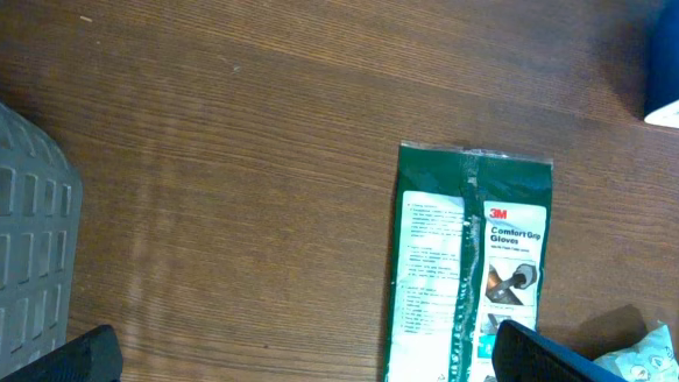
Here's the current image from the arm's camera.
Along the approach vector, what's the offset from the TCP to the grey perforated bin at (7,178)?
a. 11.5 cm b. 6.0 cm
a
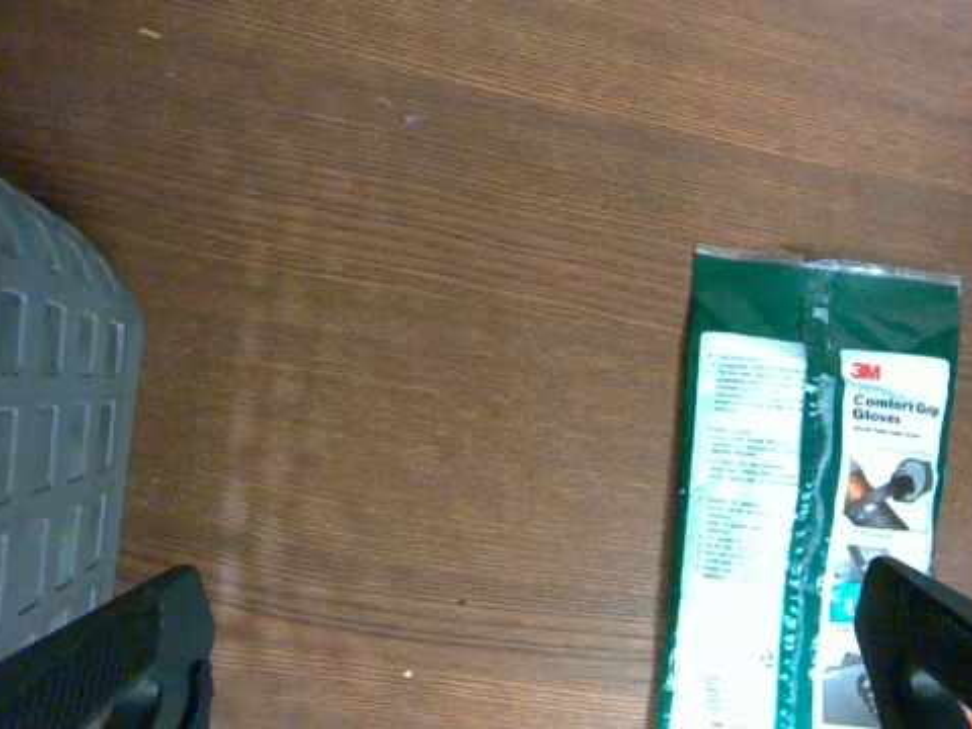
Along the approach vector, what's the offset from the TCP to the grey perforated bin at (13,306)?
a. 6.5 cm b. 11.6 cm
b
